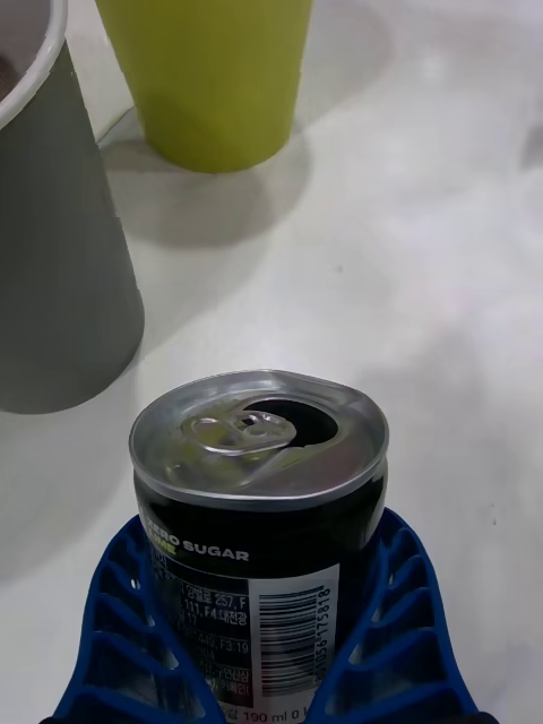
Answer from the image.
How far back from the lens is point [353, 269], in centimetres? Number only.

39.9

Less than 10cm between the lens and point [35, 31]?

no

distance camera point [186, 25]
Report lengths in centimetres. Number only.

31.0

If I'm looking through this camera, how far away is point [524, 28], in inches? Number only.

21.4

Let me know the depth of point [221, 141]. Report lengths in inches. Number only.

16.1

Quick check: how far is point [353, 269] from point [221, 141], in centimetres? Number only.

17.1

